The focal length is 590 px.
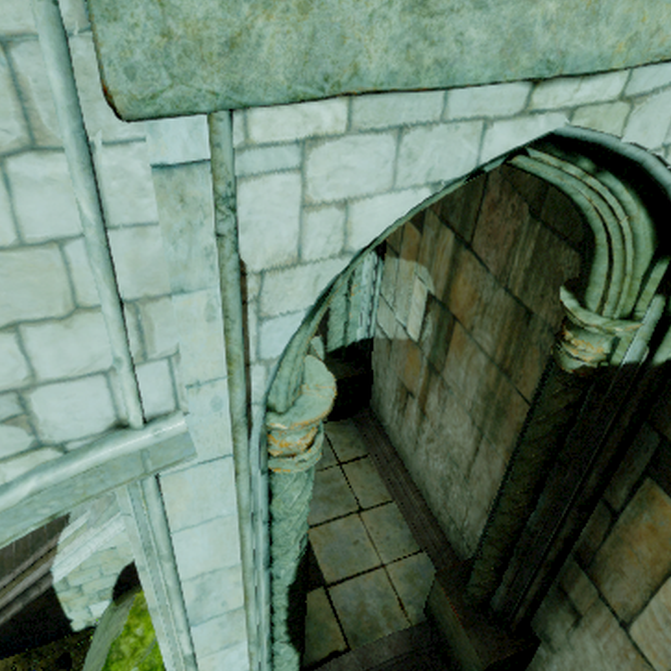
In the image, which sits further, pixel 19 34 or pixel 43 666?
pixel 43 666

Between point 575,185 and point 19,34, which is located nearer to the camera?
point 19,34

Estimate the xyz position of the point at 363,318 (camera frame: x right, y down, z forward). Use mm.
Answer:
(389, -292, 8820)

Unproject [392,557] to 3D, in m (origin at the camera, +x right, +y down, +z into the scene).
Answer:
(0.73, 2.86, 8.20)

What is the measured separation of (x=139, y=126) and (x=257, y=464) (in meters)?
1.93

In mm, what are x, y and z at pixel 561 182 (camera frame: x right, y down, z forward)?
(1144, -797, 3014)

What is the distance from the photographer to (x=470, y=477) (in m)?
7.22

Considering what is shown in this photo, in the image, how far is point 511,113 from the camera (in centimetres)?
216

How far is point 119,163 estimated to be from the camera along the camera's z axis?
5.57 feet

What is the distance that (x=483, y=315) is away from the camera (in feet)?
20.1

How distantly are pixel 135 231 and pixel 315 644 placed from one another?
6.67 metres

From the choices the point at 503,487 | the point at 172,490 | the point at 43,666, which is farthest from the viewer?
the point at 43,666

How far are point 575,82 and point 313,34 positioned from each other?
1.11 metres

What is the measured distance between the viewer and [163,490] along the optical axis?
9.28 feet

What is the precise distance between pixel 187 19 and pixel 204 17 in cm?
5

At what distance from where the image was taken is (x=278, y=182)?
6.45ft

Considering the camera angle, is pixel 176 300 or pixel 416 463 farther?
pixel 416 463

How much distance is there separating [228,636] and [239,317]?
9.06ft

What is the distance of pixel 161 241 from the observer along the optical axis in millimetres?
1929

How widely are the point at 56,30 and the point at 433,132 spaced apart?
1.27 meters

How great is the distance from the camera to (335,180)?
2.06 m

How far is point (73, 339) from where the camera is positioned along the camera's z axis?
2052mm

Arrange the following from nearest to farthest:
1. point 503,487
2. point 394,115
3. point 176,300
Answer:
point 394,115
point 176,300
point 503,487
